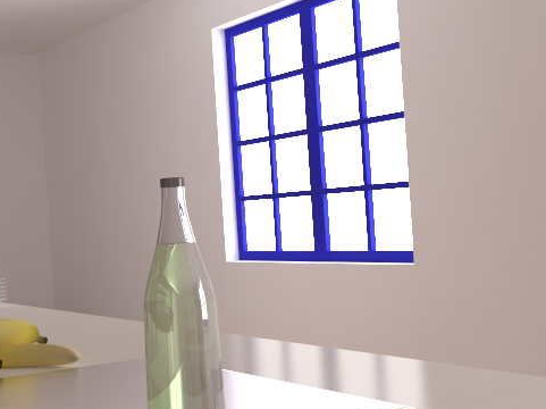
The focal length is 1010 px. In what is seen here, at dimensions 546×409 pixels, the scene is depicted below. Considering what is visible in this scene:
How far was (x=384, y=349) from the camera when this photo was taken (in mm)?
4941

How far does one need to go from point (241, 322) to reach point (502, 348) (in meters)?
2.10

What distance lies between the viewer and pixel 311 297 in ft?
17.8

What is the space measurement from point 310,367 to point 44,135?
7.69m

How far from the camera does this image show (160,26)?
673 centimetres

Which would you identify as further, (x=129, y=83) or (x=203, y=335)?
(x=129, y=83)

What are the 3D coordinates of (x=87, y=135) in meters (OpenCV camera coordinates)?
(-1.46, -0.54, 7.86)

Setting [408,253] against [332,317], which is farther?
[332,317]

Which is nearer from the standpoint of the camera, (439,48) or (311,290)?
(439,48)

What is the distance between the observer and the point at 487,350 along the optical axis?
437 centimetres

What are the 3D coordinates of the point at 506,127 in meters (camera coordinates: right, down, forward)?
(0.96, -0.32, 4.21)

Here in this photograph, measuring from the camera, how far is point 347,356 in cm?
136

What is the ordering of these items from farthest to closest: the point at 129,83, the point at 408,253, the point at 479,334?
the point at 129,83 > the point at 408,253 > the point at 479,334

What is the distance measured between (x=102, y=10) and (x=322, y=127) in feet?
7.95

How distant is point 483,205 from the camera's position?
4344 millimetres

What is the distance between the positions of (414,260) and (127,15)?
337 cm

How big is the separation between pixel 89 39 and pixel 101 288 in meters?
1.94

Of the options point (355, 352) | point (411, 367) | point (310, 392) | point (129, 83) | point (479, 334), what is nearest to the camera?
point (310, 392)

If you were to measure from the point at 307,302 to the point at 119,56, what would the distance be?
2.76 meters

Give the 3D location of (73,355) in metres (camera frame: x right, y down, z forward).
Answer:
(-0.27, 0.21, 1.37)

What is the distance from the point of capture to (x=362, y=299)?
16.6 ft

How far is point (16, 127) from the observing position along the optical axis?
8539mm

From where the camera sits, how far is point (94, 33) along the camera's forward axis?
25.1 ft
